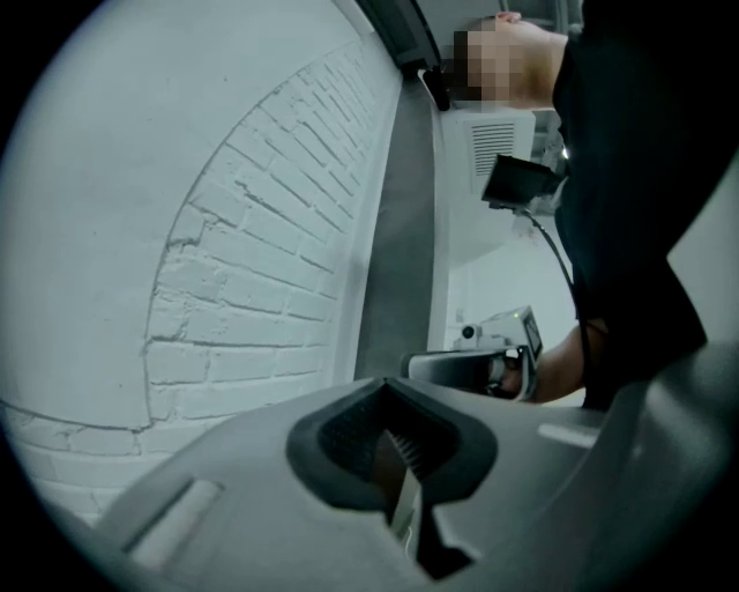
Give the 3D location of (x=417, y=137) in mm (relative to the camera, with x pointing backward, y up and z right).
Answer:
(-570, 665, 187)

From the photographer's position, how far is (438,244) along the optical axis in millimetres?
484

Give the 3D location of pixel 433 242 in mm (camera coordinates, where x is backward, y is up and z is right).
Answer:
(-449, 145, 165)

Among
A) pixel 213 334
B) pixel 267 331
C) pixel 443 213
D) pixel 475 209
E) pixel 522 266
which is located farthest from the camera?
pixel 522 266

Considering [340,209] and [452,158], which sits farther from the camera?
[452,158]

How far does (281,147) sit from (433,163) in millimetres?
486

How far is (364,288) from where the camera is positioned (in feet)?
1.712

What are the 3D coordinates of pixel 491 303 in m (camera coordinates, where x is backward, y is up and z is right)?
(-2.593, -0.134, 1.982)

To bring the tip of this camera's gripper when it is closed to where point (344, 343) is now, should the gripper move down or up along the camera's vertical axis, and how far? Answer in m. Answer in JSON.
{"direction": "down", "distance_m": 0.081}

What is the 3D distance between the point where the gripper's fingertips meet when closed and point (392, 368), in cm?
35.0

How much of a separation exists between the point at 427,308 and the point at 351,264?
0.241 metres

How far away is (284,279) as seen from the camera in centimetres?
32.0

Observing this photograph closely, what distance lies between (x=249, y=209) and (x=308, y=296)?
21.0 centimetres

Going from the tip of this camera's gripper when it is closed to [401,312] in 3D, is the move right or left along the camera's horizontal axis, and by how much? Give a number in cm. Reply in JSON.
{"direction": "right", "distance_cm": 6.7}

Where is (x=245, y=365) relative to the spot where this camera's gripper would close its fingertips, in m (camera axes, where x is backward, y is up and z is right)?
(-0.143, -0.070, -0.231)

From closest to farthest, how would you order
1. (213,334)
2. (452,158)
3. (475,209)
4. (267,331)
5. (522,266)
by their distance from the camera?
(213,334) < (267,331) < (452,158) < (475,209) < (522,266)

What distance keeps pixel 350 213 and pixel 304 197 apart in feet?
0.547

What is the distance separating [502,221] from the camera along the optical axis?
208.7 cm

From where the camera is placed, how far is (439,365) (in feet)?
0.422

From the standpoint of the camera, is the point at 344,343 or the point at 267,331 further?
the point at 344,343

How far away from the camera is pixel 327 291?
0.427m

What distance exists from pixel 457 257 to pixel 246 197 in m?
3.336

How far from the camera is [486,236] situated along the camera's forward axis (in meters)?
2.488

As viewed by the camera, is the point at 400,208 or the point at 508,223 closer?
the point at 400,208

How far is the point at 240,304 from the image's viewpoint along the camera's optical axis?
0.247 meters

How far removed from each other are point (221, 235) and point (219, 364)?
203 mm

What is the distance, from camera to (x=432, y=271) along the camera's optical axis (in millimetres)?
436
